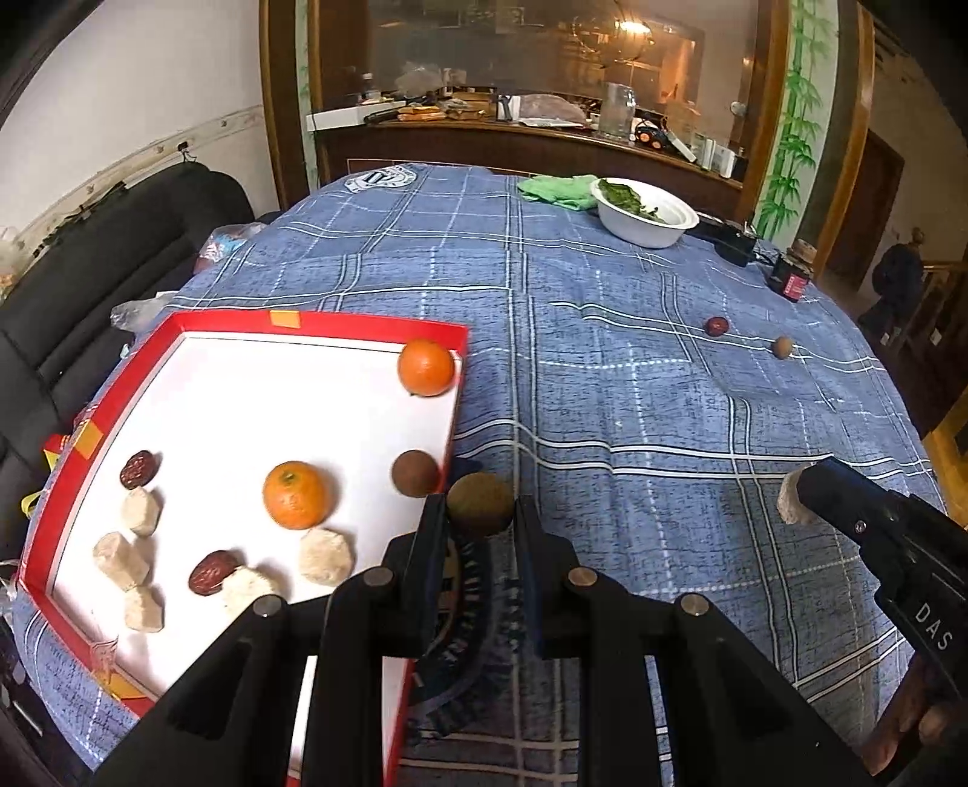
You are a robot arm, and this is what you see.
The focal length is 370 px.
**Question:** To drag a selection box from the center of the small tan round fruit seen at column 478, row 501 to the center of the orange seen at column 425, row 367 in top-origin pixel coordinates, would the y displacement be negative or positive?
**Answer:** Negative.

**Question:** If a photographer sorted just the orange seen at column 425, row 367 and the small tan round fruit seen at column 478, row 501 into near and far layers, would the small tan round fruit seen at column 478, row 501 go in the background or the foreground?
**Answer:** The foreground.

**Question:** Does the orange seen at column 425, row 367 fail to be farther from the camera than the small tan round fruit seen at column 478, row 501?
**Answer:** No.

